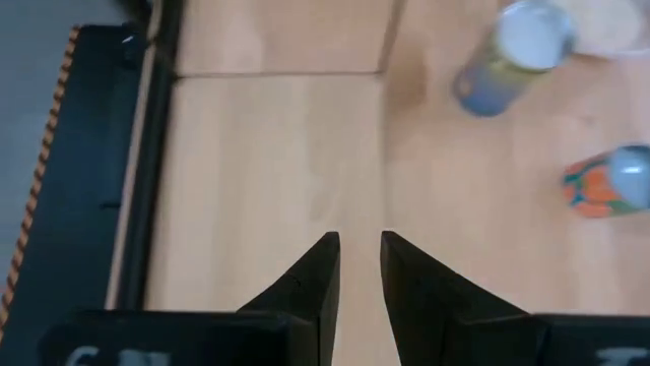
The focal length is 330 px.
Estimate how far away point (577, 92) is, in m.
0.370
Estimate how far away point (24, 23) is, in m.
1.256
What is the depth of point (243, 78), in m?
0.324
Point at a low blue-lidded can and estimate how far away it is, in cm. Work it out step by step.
Pixel: (526, 46)
Edges: (489, 34), (533, 79)
Size in the image = sqrt((533 - 489)**2 + (79 - 34)**2) = 63 px
True size ~ 5.5 cm
Depth = focal length * true size / size in the image = 330 * 5.5 / 63 = 28.8 cm
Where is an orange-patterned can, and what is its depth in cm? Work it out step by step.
Pixel: (605, 182)
Edges: (603, 153), (615, 215)
Size in the image = sqrt((615 - 603)**2 + (215 - 153)**2) = 63 px
True size ~ 5.9 cm
Depth = focal length * true size / size in the image = 330 * 5.9 / 63 = 30.9 cm
